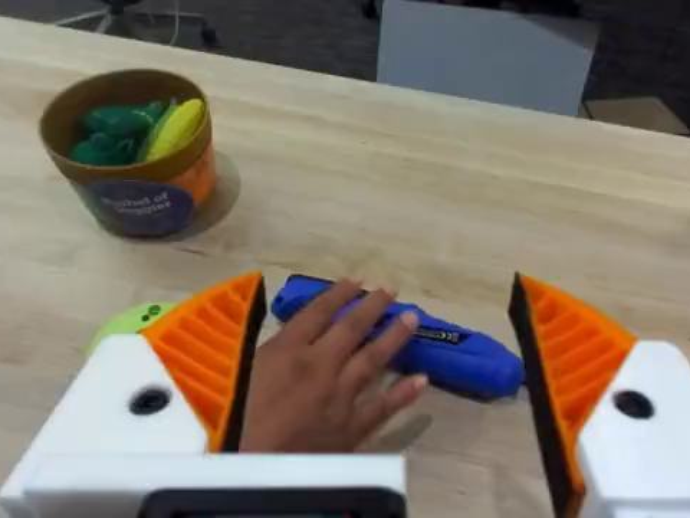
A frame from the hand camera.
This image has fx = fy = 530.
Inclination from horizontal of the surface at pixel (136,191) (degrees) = 86°
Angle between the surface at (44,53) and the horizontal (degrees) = 0°
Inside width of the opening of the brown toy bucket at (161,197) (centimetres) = 13 centimetres
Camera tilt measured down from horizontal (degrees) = 61°
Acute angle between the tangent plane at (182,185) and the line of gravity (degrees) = 1°
